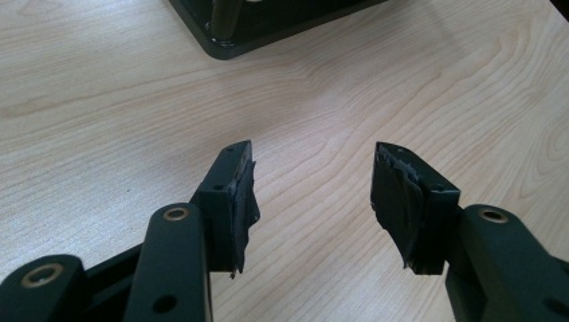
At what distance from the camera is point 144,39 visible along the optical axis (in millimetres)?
179

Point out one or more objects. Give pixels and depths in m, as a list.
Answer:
- black rack [269, 26]: 0.204 m

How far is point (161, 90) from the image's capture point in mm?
172

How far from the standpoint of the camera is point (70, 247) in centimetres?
13.0

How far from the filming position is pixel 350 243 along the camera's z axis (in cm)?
17.9

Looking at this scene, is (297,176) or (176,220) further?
(297,176)

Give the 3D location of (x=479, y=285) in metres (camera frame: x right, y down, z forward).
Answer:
(0.043, 0.027, 0.064)

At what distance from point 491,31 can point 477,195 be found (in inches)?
8.93

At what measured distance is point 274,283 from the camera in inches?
6.10

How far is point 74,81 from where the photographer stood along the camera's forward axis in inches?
6.15

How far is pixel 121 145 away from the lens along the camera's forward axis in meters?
0.153

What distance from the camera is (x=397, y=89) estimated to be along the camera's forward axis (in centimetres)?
24.5

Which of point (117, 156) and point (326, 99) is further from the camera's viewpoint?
point (326, 99)

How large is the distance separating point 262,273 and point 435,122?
191mm

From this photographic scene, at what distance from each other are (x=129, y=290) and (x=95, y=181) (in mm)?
101

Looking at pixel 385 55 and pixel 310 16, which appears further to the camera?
pixel 385 55

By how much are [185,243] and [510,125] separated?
33.4 centimetres

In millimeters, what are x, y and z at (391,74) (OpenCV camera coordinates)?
(91, -74, 249)
